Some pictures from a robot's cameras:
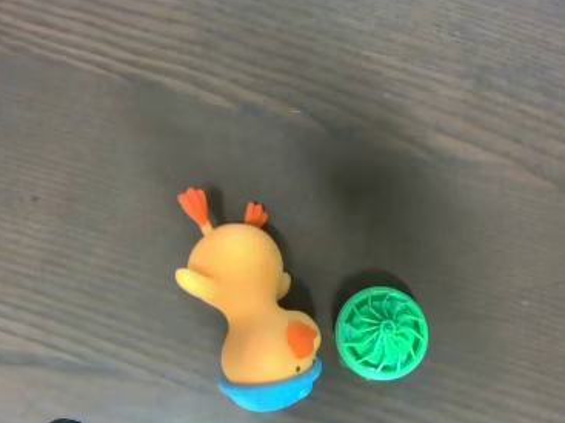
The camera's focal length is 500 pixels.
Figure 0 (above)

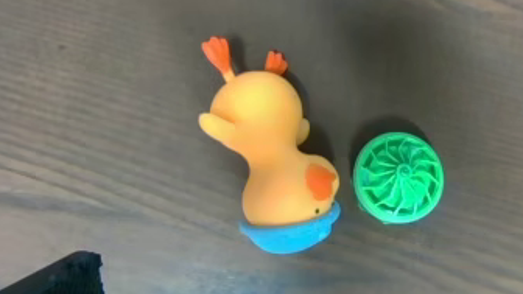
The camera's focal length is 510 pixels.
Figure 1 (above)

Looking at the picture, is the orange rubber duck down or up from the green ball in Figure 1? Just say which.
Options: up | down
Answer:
up
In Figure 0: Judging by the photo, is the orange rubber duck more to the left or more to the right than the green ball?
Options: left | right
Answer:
left
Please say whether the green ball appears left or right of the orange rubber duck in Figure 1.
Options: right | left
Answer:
right
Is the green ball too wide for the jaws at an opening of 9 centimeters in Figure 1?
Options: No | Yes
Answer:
No
